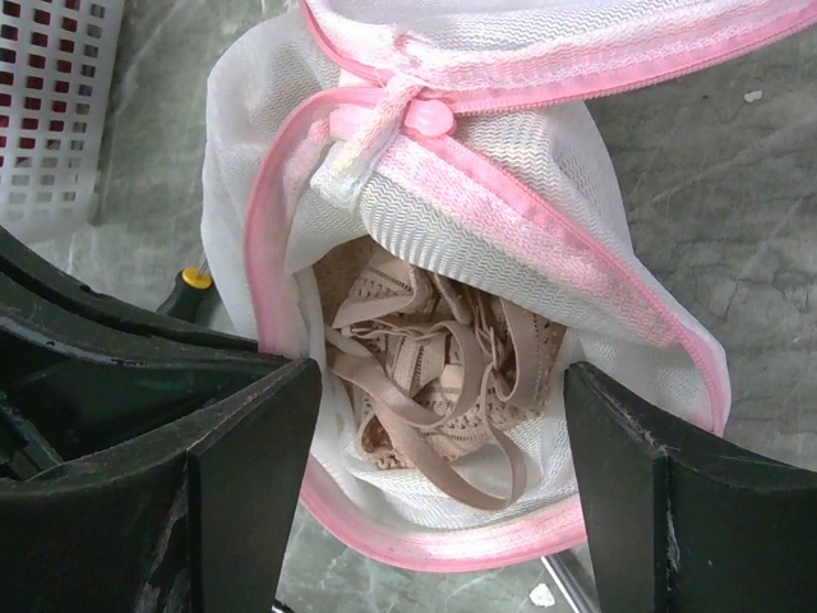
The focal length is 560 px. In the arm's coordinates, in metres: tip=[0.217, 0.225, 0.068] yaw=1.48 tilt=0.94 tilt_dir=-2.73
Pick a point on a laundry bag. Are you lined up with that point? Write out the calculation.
Laundry bag: pixel (424, 262)
Going straight down, the gripper lands at: (480, 362)
Offset right in the picture ≈ 0.003 m
Offset up in the picture ≈ 0.030 m
Picture right, in the arm's axes = (cos(yaw), sin(yaw)) = (cos(1.48), sin(1.48)) = (0.091, 0.996)
Picture up, in the arm's axes = (-sin(yaw), cos(yaw)) = (-0.996, 0.091)
Move = offset right × picture right + offset up × picture up = 0.003 × (0.091, 0.996) + 0.030 × (-0.996, 0.091) = (-0.030, 0.006) m
New position = tip + move = (0.217, 0.225) + (-0.030, 0.006) = (0.187, 0.231) m
Length of the move = √((-0.030)² + 0.006²) = 0.031 m
Lined up (within 0.02 m)? 0.031 ≥ 0.02, so no
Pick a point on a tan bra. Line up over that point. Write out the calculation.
Tan bra: pixel (443, 354)
Going straight down, the gripper lands at: (480, 362)
Offset right in the picture ≈ -0.016 m
Offset up in the picture ≈ 0.001 m
Picture right, in the arm's axes = (cos(yaw), sin(yaw)) = (cos(1.48), sin(1.48)) = (0.091, 0.996)
Picture up, in the arm's axes = (-sin(yaw), cos(yaw)) = (-0.996, 0.091)
Move = offset right × picture right + offset up × picture up = -0.016 × (0.091, 0.996) + 0.001 × (-0.996, 0.091) = (-0.002, -0.016) m
New position = tip + move = (0.217, 0.225) + (-0.002, -0.016) = (0.215, 0.209) m
Length of the move = √((-0.002)² + (-0.016)²) = 0.016 m
Already lined up (within 0.02 m)? 0.016 < 0.02, so yes
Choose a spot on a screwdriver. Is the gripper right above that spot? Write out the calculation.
Screwdriver: pixel (188, 293)
Going straight down, the gripper lands at: (480, 362)
Offset right in the picture ≈ -0.184 m
Offset up in the picture ≈ 0.014 m
Picture right, in the arm's axes = (cos(yaw), sin(yaw)) = (cos(1.48), sin(1.48)) = (0.091, 0.996)
Picture up, in the arm's axes = (-sin(yaw), cos(yaw)) = (-0.996, 0.091)
Move = offset right × picture right + offset up × picture up = -0.184 × (0.091, 0.996) + 0.014 × (-0.996, 0.091) = (-0.031, -0.182) m
New position = tip + move = (0.217, 0.225) + (-0.031, -0.182) = (0.186, 0.043) m
Length of the move = √((-0.031)² + (-0.182)²) = 0.185 m
Lined up (within 0.02 m)? 0.185 ≥ 0.02, so no
